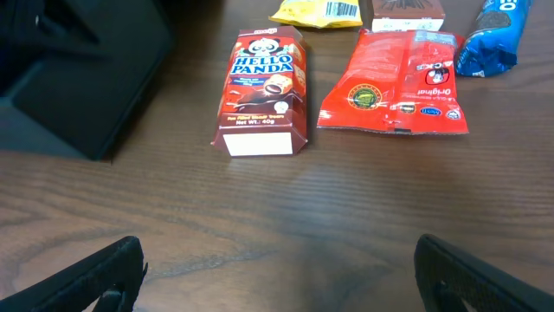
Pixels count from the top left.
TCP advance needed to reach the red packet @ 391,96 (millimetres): 158
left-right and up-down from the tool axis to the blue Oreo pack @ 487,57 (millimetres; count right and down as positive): (+200, -46)
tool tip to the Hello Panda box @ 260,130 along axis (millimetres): 129
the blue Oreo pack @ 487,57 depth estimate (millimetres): 262
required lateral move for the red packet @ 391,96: right
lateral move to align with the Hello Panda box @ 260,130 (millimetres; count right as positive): -11
